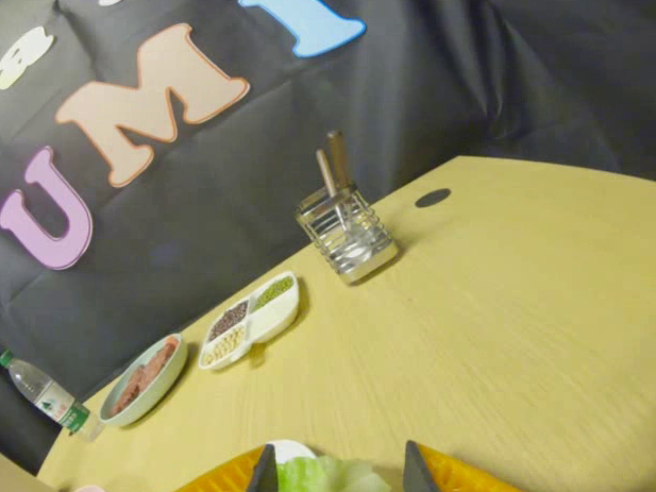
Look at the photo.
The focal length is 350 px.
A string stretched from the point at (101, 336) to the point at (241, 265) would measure 473 millimetres.
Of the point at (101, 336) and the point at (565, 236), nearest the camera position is the point at (565, 236).
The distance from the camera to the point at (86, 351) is 775 millimetres.
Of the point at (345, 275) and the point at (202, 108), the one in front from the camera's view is the point at (345, 275).
